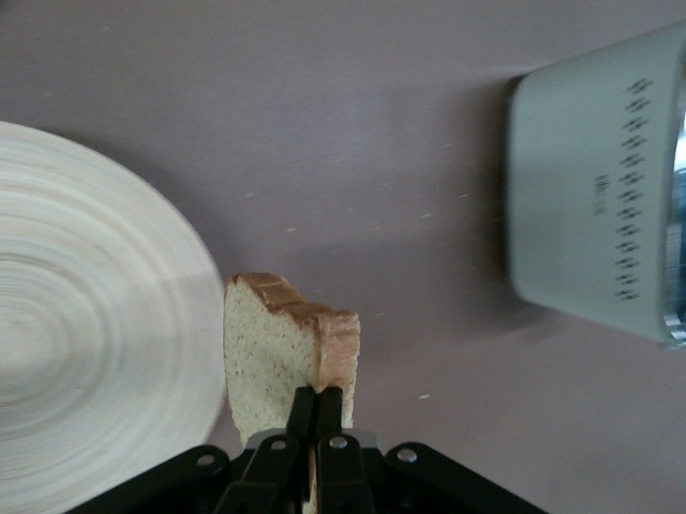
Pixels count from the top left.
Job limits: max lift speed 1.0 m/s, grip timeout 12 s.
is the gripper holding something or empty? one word Holding
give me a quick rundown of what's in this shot A black gripper holds a slice of bread over a greyish surface, with a round ring-patterned plate on the left and a pale appliance that looks like a toaster on the right.
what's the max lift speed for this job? 1.0 m/s
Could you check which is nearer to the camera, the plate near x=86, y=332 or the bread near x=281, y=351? The bread.
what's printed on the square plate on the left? The plate is round, not square, and it only has a pattern of concentric rings.
